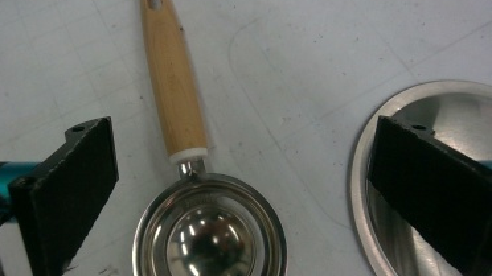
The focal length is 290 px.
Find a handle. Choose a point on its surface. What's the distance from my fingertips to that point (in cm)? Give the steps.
Where the fingertips would meet: pixel (234, 134), depth: about 11.2 cm
Handle: pixel (183, 131), depth: about 14.7 cm
Forward = object depth - fingertip depth = 14.7 - 11.2 = 3.5 cm
Right of the fingertips: about -2.3 cm
Down from the fingertips: about 0.1 cm
Distance = sqrt(forward^2 + right^2 + down^2) = sqrt(3.5^2 + (-2.3)^2 + 0.1^2) = 4.2 cm
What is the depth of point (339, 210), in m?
0.155
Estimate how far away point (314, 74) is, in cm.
18.0
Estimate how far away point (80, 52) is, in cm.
18.4
